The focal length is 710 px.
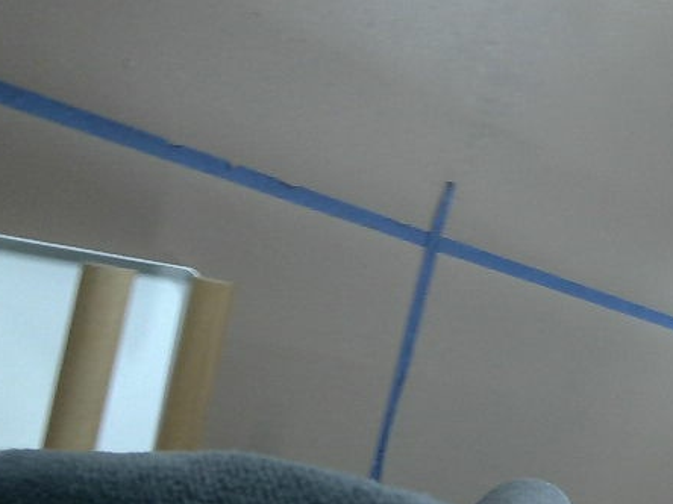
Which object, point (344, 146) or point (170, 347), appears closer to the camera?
point (170, 347)

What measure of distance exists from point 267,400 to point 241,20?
0.20 meters

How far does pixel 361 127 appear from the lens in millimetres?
398

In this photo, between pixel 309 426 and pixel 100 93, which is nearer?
pixel 100 93

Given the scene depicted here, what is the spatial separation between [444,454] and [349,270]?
138mm

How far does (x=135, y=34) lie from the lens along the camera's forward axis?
338 millimetres

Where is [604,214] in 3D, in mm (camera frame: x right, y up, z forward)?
(191, 27, 496)

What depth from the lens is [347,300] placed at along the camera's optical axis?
39.9 centimetres

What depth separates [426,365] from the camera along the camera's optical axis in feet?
1.40

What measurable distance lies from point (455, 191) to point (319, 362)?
13.5 cm

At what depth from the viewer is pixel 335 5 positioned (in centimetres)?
38.8

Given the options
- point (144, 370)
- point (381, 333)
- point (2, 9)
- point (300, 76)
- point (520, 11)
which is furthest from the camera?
point (520, 11)

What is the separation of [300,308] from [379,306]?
51 mm

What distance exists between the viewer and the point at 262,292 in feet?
1.23

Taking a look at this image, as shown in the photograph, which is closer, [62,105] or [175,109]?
[62,105]

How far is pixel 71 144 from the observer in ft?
1.07

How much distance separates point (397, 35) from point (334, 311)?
162 mm

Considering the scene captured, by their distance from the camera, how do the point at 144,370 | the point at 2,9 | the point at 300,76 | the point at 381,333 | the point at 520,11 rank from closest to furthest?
1. the point at 2,9
2. the point at 144,370
3. the point at 300,76
4. the point at 381,333
5. the point at 520,11

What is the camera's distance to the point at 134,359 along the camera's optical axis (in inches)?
13.45

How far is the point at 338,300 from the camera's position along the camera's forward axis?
0.40 meters

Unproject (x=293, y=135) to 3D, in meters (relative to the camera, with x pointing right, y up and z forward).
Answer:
(-0.023, 0.062, 0.379)

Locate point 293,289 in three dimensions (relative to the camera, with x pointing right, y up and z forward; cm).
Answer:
(-2.3, -2.1, 38.2)

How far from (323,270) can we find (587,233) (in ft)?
0.69
